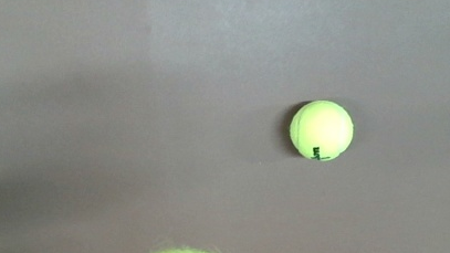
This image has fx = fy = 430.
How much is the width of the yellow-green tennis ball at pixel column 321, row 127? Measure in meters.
0.066 m
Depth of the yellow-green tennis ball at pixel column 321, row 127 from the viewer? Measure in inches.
18.0 in
